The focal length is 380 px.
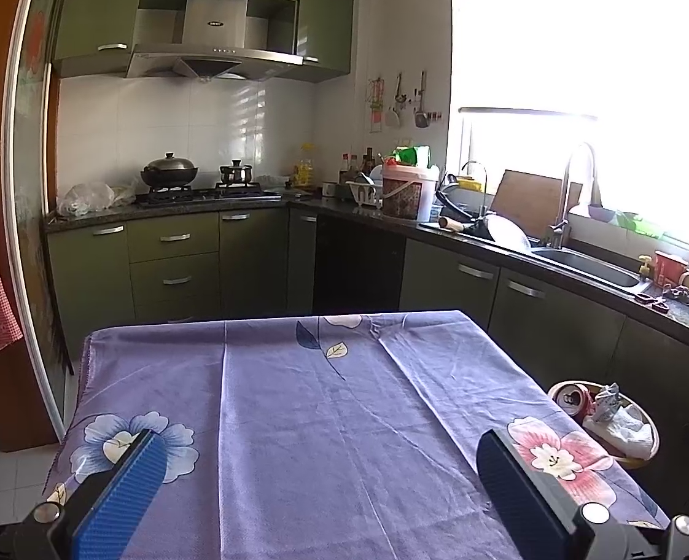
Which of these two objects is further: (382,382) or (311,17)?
(311,17)

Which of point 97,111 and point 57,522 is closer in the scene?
point 57,522

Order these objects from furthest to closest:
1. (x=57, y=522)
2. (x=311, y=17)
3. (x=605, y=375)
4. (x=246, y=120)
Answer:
1. (x=246, y=120)
2. (x=311, y=17)
3. (x=605, y=375)
4. (x=57, y=522)

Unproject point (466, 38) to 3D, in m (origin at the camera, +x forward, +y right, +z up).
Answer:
(1.609, 0.645, 1.284)

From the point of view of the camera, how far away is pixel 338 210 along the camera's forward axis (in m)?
1.67

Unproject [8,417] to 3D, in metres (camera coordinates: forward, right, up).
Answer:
(0.921, -1.262, -0.467)

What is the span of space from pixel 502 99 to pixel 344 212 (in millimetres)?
969

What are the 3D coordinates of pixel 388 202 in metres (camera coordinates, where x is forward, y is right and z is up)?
(1.481, 0.176, 0.312)

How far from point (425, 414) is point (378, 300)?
3.648 feet

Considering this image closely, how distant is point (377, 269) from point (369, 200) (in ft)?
1.59

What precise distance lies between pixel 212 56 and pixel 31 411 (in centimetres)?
185.1

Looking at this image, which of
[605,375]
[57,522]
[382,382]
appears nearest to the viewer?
[57,522]

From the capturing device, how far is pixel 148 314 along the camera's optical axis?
171.6cm

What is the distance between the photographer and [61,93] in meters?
1.52

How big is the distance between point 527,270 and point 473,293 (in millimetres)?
211

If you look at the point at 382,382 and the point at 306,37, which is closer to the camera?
the point at 382,382

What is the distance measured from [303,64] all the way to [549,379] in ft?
6.52

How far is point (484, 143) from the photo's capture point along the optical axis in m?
1.71

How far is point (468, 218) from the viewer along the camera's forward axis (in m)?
1.36

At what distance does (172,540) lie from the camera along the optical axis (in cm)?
21.8

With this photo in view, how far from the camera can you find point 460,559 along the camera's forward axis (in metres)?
0.23

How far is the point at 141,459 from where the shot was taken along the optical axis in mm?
86

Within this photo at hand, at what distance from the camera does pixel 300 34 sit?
191.8 centimetres
